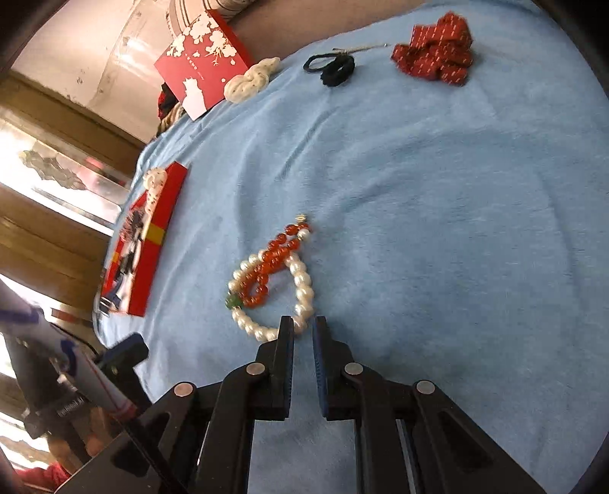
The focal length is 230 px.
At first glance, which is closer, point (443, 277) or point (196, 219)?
point (443, 277)

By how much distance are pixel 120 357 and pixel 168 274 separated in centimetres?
13.3

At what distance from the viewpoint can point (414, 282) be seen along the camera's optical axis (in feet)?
0.34

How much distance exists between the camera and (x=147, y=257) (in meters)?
0.28

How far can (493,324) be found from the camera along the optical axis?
75 millimetres

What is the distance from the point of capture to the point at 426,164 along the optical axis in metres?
0.12

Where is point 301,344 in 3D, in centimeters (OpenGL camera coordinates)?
(0.0, -4.7, -12.7)

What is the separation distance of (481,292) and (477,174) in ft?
0.22

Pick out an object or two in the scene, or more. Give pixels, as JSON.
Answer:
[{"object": "red bead bracelet", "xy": [271, 260]}, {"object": "white pearl bracelet", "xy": [302, 286]}]

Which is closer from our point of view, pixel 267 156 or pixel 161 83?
pixel 267 156

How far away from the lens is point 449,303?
9.1 cm

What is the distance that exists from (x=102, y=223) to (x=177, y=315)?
1.18 meters

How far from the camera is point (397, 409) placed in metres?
0.06

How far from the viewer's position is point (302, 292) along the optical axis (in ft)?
0.44

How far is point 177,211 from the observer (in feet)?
1.02

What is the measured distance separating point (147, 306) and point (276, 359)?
27.5 centimetres

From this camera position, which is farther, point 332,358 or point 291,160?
point 291,160

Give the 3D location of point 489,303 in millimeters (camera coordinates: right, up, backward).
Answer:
(85, -19, -79)
